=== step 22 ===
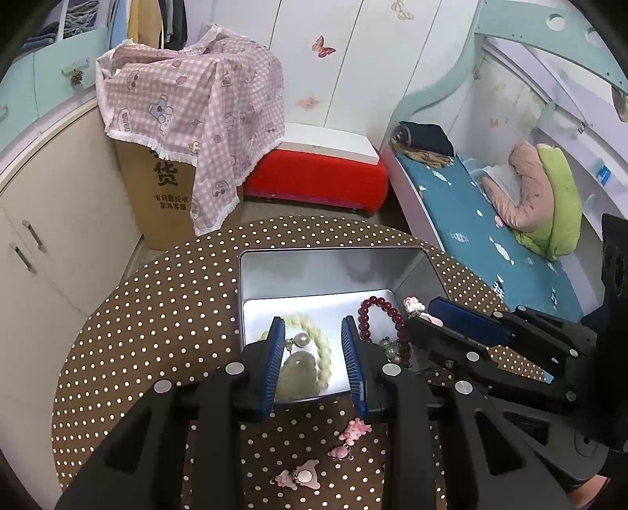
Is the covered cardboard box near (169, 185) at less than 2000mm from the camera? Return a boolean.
true

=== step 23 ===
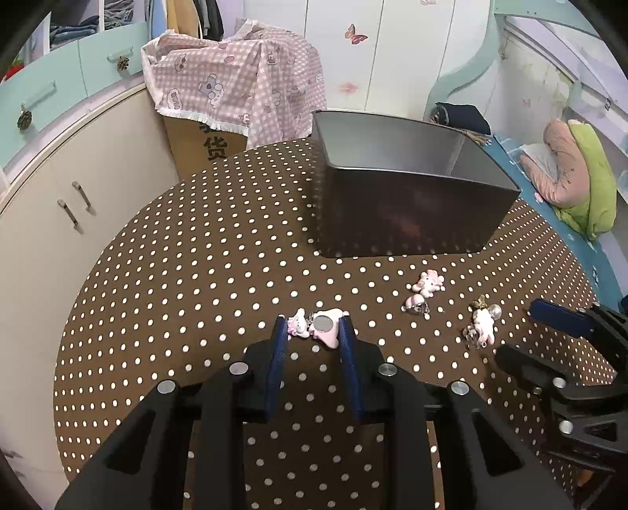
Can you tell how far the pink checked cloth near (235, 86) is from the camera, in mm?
555

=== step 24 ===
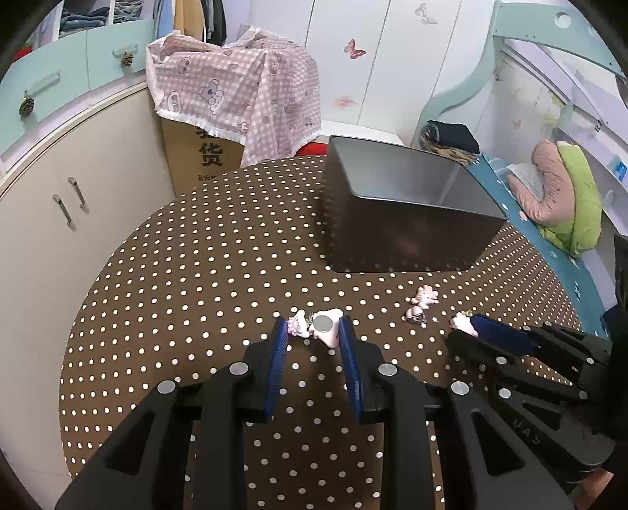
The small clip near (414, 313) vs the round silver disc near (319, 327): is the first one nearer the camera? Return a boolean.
false

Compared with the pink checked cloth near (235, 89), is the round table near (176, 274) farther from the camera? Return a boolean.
false

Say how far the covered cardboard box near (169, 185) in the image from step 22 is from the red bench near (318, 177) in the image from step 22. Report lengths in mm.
728

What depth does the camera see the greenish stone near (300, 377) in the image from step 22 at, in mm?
160

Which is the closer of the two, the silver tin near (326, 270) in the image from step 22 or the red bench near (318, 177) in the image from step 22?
silver tin

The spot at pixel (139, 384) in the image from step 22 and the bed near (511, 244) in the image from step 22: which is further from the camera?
bed near (511, 244) in the image from step 22

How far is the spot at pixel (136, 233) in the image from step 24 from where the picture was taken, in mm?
178

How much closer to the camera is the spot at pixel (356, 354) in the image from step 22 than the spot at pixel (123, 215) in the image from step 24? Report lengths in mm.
555

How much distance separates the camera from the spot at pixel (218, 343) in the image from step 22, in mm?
175

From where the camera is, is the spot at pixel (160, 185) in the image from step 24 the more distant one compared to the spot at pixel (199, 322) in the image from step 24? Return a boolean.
true

